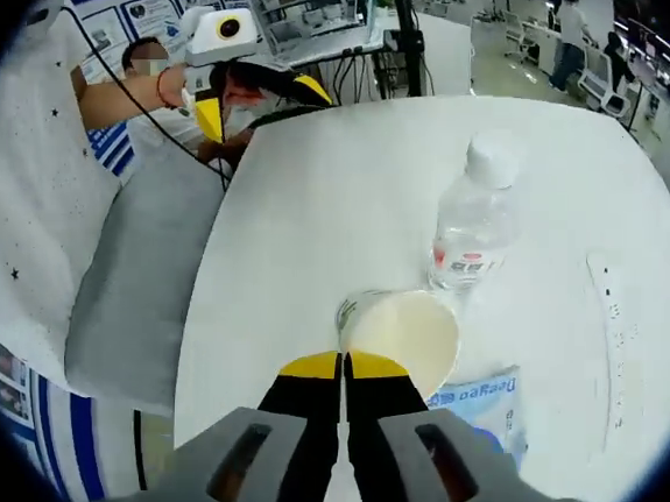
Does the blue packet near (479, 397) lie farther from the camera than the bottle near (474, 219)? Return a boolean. True
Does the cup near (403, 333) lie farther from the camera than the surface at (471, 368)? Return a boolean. False
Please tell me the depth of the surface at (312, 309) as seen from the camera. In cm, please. Looks like 27.2 cm.
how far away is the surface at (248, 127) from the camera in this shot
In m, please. Its depth is about 0.905 m.
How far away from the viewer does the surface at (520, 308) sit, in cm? Close to 21.0 cm.
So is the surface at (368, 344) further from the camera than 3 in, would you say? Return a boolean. True
